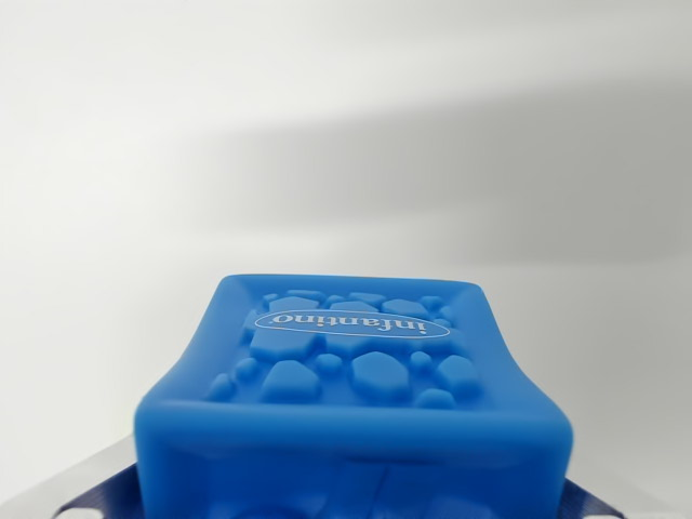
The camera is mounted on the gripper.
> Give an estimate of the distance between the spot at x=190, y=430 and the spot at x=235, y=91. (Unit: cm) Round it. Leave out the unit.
18
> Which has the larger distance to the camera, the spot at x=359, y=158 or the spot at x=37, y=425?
spot at x=37, y=425
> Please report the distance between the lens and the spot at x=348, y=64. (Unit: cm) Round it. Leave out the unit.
22
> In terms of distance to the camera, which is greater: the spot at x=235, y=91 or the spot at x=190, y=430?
spot at x=235, y=91
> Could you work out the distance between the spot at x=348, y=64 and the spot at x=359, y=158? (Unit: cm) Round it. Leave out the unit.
4
